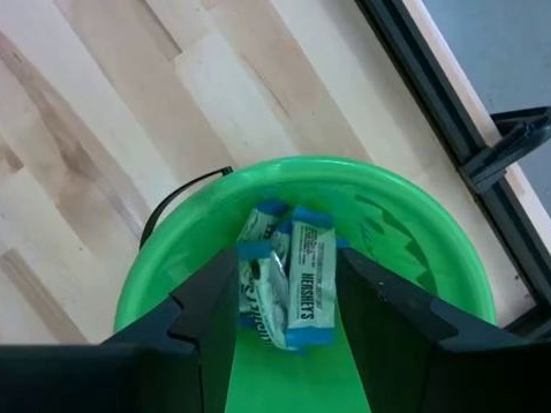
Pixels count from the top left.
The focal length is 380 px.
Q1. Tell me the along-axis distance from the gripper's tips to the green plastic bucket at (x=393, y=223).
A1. 82 millimetres

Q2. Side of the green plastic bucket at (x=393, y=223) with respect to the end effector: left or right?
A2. right

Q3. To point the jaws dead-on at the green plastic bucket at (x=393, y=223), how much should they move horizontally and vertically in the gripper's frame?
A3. right: 57 millimetres and down: 21 millimetres

